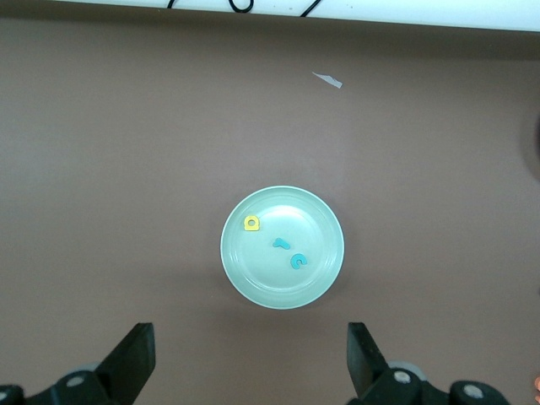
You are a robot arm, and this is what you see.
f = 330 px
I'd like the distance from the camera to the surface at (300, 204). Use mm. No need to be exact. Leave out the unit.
541
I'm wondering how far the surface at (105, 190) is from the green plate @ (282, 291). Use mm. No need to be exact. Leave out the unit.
345
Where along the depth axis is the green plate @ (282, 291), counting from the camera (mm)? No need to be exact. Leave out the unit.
534
